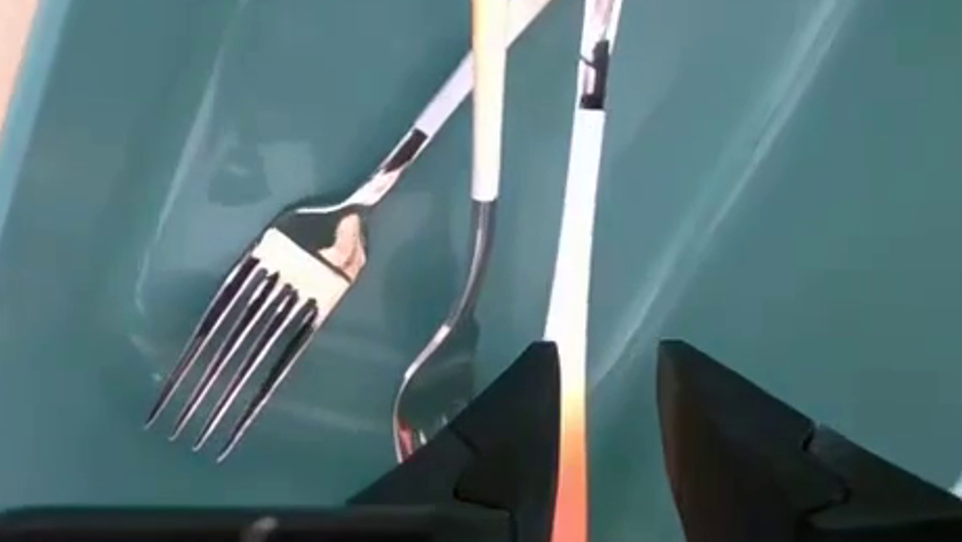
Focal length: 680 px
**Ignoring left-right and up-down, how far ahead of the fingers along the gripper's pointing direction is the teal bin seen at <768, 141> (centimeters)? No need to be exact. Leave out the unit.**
6

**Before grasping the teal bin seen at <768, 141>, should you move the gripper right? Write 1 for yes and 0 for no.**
1

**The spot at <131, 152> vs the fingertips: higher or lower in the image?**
higher

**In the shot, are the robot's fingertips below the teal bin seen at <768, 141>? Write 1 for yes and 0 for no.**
1

